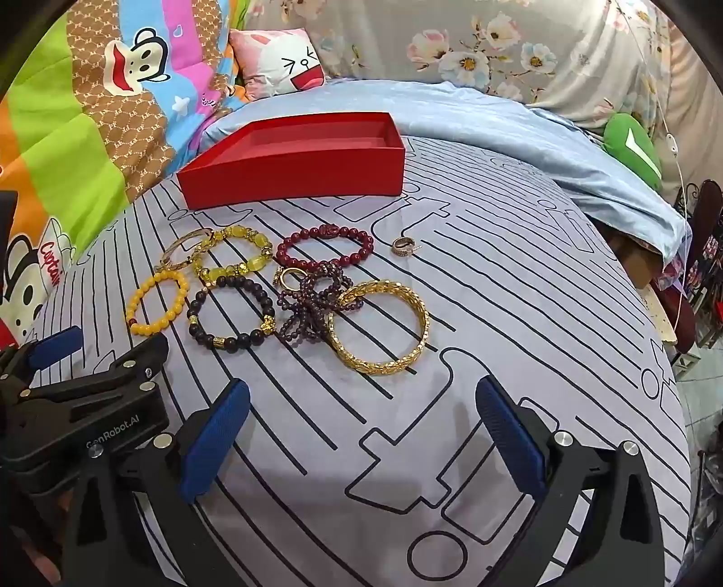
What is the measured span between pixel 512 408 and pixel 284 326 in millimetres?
122

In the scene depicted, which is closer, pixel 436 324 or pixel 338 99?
pixel 436 324

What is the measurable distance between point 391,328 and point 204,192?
24.6 centimetres

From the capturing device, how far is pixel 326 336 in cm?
15.2

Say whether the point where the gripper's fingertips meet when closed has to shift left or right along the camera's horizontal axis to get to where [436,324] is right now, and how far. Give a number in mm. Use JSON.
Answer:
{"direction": "right", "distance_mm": 42}

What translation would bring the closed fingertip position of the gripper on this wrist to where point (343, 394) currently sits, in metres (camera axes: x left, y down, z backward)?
(0.011, 0.008, -0.003)

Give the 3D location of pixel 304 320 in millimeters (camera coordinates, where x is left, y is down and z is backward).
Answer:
(33, 9, -156)

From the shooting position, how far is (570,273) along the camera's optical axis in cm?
18.8

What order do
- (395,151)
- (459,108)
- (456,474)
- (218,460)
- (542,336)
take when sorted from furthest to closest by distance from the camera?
(459,108)
(395,151)
(542,336)
(456,474)
(218,460)

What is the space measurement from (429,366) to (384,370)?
0.078 ft

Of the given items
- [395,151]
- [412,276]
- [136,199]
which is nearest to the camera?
[412,276]

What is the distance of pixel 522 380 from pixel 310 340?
121 millimetres

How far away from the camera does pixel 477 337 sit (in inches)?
6.00

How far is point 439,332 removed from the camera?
0.156m

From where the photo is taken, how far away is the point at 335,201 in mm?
255

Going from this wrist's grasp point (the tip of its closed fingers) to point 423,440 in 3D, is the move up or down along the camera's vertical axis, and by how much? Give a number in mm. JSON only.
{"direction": "down", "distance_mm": 26}

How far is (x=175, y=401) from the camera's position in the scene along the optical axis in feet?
0.405

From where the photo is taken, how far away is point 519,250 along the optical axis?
20.7 centimetres

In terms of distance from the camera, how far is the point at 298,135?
1.340 feet

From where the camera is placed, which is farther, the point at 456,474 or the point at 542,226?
the point at 542,226

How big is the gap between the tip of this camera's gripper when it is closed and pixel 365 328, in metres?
0.037

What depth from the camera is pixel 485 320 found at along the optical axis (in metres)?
0.161

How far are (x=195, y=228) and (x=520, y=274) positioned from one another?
0.295 metres

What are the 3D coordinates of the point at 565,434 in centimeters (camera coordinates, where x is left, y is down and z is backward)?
(-6.2, 4.0, -6.2)

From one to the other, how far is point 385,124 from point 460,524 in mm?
499

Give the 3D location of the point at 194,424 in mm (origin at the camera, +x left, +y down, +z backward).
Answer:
(56, 40, -74)

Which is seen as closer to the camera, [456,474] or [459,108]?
[456,474]
